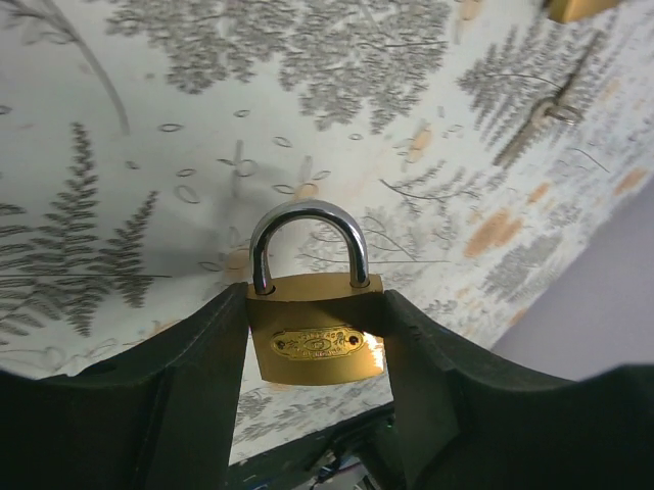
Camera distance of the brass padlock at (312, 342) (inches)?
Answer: roughly 5.5 inches
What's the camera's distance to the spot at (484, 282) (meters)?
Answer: roughly 0.382 meters
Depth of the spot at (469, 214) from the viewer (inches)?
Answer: roughly 10.2 inches
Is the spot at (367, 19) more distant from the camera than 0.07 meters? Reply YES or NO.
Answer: YES
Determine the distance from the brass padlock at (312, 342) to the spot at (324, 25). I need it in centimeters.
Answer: roughly 10.1 centimeters
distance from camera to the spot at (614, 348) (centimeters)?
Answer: roughly 56.7 centimeters
